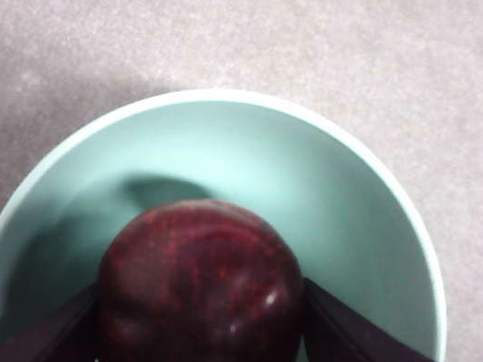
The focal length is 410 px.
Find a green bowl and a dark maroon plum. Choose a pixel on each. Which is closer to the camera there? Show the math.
Green bowl: at (257, 151), depth ≈ 14.4 cm
Dark maroon plum: at (200, 284), depth ≈ 9.8 cm
Compare the depths: 9.8 < 14.4
Closer to the camera: dark maroon plum
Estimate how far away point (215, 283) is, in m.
0.098
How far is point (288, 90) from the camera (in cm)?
17.4
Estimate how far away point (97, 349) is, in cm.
10.9
